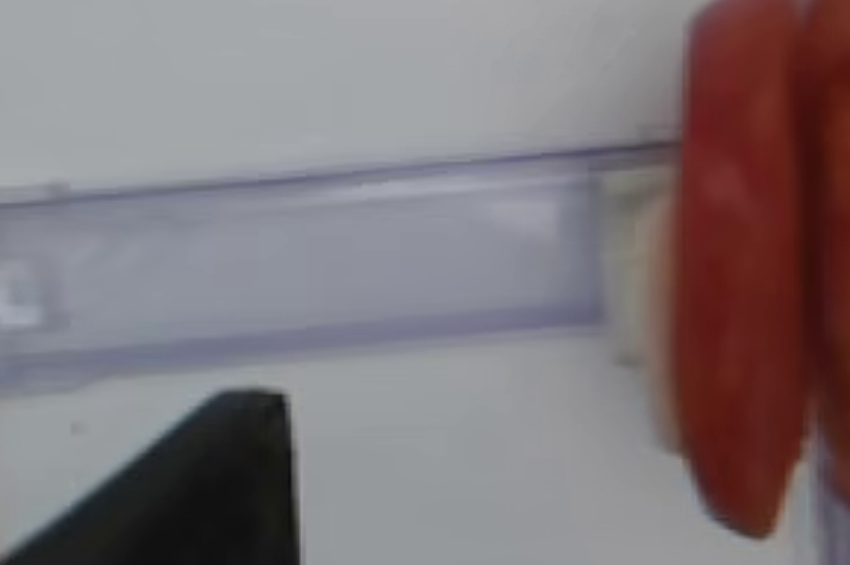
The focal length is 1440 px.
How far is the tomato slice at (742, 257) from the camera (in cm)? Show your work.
Actual span ≈ 1.8 cm
Edge pixels: (675, 257), (804, 257)
Span in the image = 804 − 675 = 129 px
Depth = focal length × actual span ÷ span in the image = 1440 × 1.8 ÷ 129 = 20.1 cm
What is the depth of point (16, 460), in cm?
27.3
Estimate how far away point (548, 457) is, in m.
0.271
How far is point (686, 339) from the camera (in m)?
0.199
